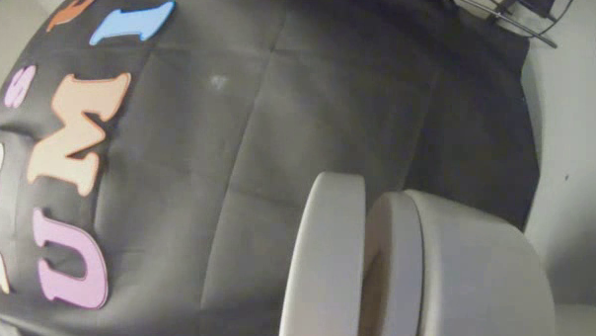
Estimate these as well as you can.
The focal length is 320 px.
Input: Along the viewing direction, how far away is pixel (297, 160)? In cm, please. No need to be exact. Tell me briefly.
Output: Relative to the camera, pixel (297, 160) sits at a depth of 69 cm.
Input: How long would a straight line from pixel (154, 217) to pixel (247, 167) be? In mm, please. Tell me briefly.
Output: Taking depth into account, pixel (154, 217) and pixel (247, 167) are 283 mm apart.
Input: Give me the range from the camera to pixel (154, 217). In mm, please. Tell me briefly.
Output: Pixel (154, 217) is at a depth of 753 mm.
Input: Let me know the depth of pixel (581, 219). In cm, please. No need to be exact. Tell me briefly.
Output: Pixel (581, 219) sits 43 cm from the camera.
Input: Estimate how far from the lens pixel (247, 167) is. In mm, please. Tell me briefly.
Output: Pixel (247, 167) has a depth from the camera of 713 mm.
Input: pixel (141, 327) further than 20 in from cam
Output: Yes
